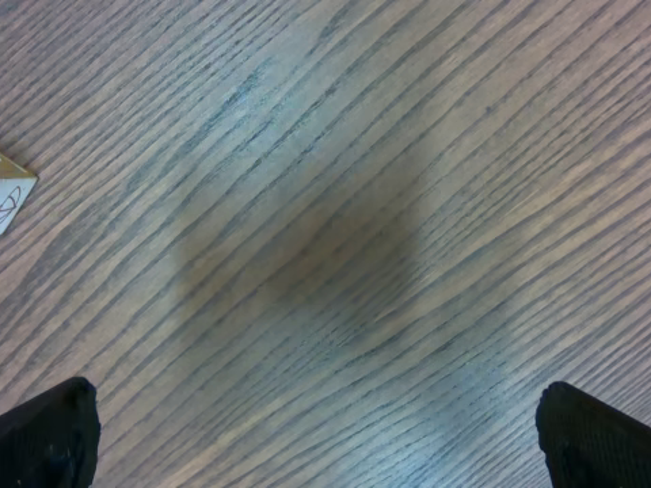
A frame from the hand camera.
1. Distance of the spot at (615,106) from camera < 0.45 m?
yes
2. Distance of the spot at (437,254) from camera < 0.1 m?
no
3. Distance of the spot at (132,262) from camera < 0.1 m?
no
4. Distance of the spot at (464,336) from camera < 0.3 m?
yes
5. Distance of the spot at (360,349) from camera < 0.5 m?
yes
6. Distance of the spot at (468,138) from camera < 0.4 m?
yes
